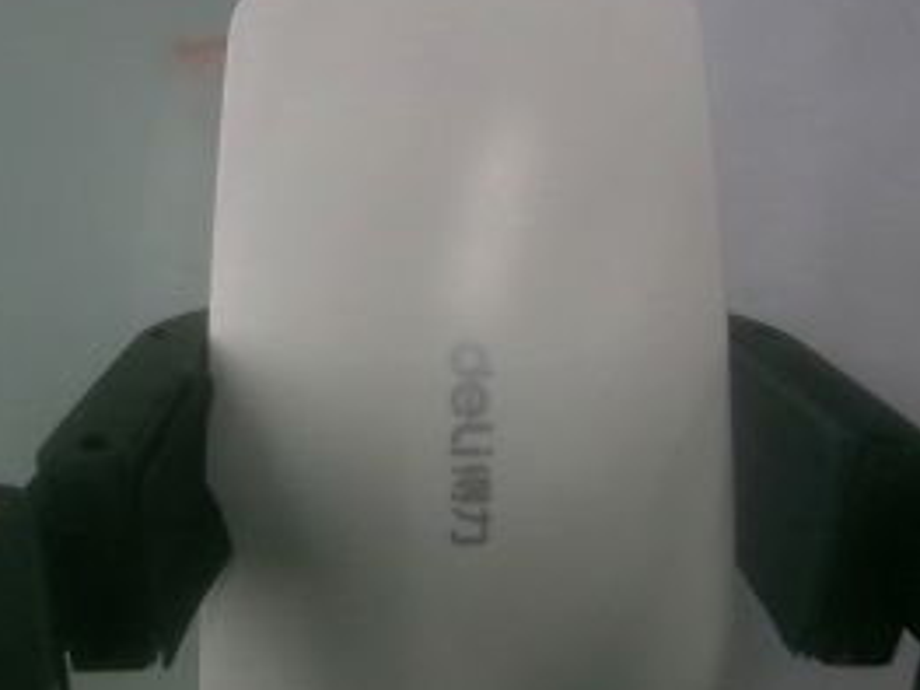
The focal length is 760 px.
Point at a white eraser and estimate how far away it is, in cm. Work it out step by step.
Position in the image: (470, 436)
Edge pixels: (211, 337), (725, 337)
Size in pixels = 725 - 211 = 514 px
Actual size ≈ 5.5 cm
Depth = focal length * actual size / size in pixels = 760 * 5.5 / 514 = 8.1 cm
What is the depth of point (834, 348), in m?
0.172
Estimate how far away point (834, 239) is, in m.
0.184
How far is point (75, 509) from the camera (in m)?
0.065
